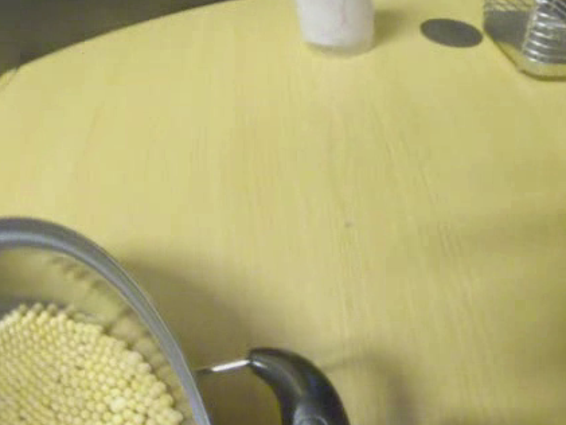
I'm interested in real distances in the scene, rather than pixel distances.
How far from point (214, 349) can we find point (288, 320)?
0.132 feet

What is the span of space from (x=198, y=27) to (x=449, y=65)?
0.26m

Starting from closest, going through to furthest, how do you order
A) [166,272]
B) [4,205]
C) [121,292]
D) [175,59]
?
[121,292] → [166,272] → [4,205] → [175,59]

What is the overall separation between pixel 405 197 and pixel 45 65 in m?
0.47

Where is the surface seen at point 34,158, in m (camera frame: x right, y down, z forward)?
(-0.218, -0.062, 0.334)

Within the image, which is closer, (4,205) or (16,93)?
(4,205)

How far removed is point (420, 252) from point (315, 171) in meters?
0.09

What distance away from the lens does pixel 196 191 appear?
0.27 meters

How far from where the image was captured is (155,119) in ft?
1.07

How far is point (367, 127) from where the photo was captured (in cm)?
27.5

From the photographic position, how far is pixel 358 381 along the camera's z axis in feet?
0.58

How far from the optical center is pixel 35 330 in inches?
8.35

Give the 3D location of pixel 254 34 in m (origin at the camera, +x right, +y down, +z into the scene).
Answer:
(-0.028, -0.196, 0.384)

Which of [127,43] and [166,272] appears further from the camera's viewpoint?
[127,43]

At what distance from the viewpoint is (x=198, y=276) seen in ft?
0.75

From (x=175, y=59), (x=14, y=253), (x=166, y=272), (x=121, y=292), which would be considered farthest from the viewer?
(x=175, y=59)

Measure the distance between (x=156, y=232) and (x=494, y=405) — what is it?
0.700 feet

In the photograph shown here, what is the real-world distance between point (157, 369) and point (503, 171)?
22.9 cm

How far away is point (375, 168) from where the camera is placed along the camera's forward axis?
0.828 feet

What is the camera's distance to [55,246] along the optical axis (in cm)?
17.2

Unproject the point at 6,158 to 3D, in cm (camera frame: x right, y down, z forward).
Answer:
(-26.1, -6.9, 34.8)

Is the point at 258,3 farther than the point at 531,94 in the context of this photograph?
Yes

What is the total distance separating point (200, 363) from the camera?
19.6 cm
